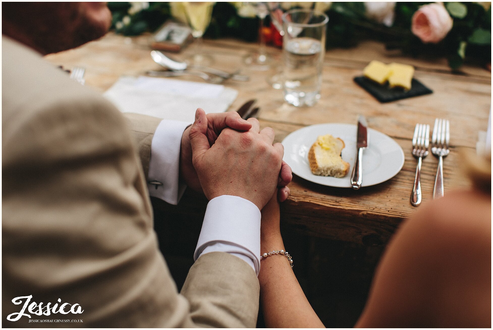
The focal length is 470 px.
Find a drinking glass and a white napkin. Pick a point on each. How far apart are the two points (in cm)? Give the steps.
Drinking glass: at (303, 55), depth: about 73.4 cm
White napkin: at (168, 97), depth: about 76.8 cm
Gap in the image plane: about 22.4 cm
Depth gap = 76.8 - 73.4 = 3.4 cm
Distance = sqrt(gap in the image plane^2 + depth gap^2) = sqrt(22.4^2 + 3.4^2) = 22.7 cm
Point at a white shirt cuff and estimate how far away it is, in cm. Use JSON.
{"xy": [166, 162], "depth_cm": 59.9}
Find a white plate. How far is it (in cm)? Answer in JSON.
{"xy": [373, 157], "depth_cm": 59.6}
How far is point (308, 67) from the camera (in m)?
0.745
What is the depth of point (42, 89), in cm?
34.7
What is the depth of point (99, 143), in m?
0.363
